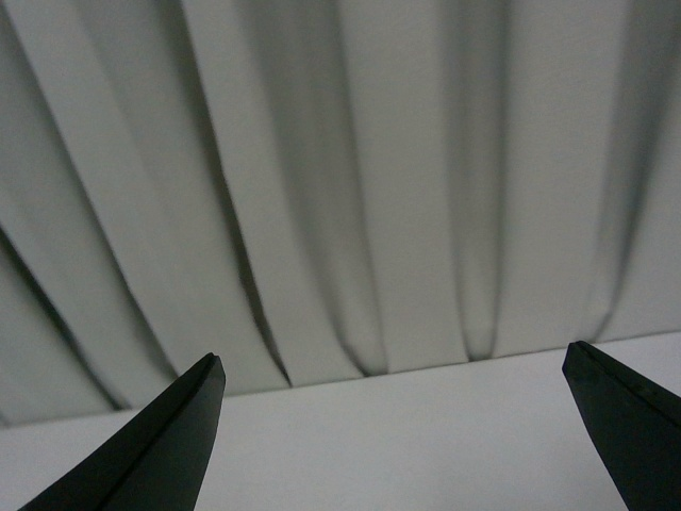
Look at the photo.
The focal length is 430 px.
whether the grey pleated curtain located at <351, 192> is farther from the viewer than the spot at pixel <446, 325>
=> No
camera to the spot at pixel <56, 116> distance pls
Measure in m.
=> ~0.321 meters
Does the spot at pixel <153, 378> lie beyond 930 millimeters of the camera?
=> No
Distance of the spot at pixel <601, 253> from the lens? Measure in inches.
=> ~16.9 inches
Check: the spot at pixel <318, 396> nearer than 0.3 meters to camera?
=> No
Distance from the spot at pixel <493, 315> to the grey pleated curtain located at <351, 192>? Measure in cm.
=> ~21.7 centimeters
